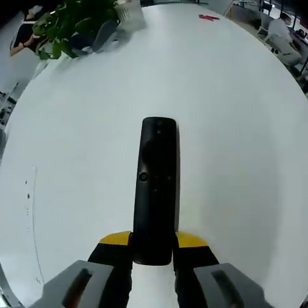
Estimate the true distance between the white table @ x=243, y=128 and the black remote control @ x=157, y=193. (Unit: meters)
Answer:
0.13 m
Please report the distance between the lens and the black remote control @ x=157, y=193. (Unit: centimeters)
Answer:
11 cm
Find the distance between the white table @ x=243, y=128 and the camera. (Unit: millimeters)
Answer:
141 mm
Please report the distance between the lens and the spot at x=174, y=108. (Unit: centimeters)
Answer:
17 cm
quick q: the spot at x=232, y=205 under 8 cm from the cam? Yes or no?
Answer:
no
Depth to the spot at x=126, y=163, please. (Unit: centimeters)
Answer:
15 cm
